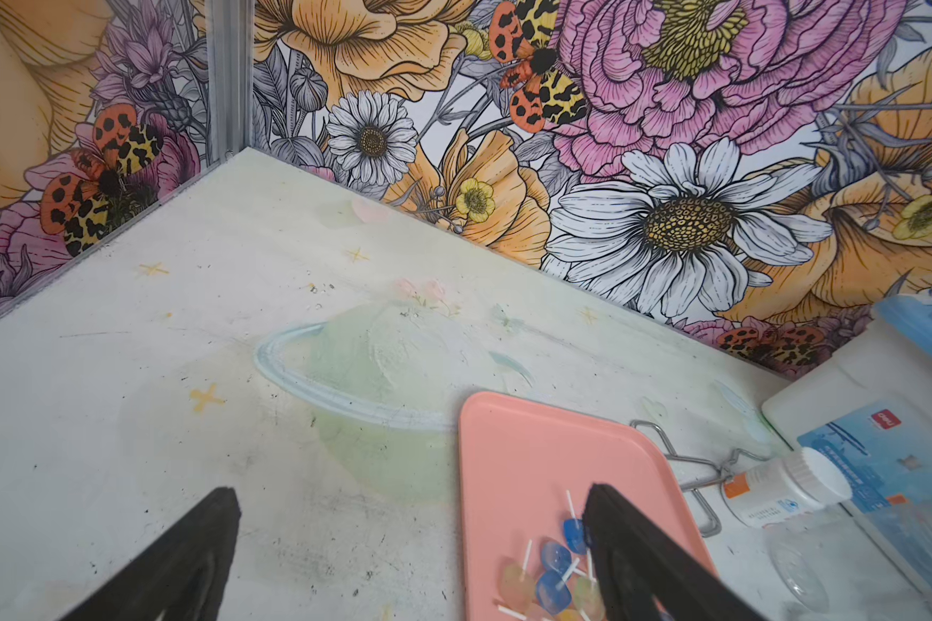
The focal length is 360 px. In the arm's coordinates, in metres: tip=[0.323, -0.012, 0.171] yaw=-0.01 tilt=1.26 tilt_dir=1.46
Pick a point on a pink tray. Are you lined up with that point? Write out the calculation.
Pink tray: pixel (535, 450)
Going straight down, the gripper lands at: (326, 604)
Gap right in the picture ≈ 0.169 m
Gap up in the picture ≈ 0.110 m
Picture right, in the arm's axes = (cos(yaw), sin(yaw)) = (cos(-0.01), sin(-0.01)) = (1.000, -0.010)
Picture up, in the arm's axes = (-sin(yaw), cos(yaw)) = (0.010, 1.000)
Move = gap right × picture right + gap up × picture up = 0.169 × (1.000, -0.010) + 0.110 × (0.010, 1.000) = (0.170, 0.108) m
New position = tip + move = (0.323, -0.012) + (0.170, 0.108) = (0.493, 0.096) m
Distance to move = √(0.170² + 0.108²) = 0.201 m
Lined up (within 0.02 m)? 0.201 ≥ 0.02, so no
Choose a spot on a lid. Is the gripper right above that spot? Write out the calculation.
Lid: pixel (813, 470)
Going straight down, the gripper lands at: (326, 604)
Gap right in the picture ≈ 0.386 m
Gap up in the picture ≈ 0.090 m
Picture right, in the arm's axes = (cos(yaw), sin(yaw)) = (cos(-0.01), sin(-0.01)) = (1.000, -0.010)
Picture up, in the arm's axes = (-sin(yaw), cos(yaw)) = (0.010, 1.000)
Move = gap right × picture right + gap up × picture up = 0.386 × (1.000, -0.010) + 0.090 × (0.010, 1.000) = (0.387, 0.086) m
New position = tip + move = (0.323, -0.012) + (0.387, 0.086) = (0.710, 0.074) m
Distance to move = √(0.387² + 0.086²) = 0.396 m
Lined up (within 0.02 m)? 0.396 ≥ 0.02, so no
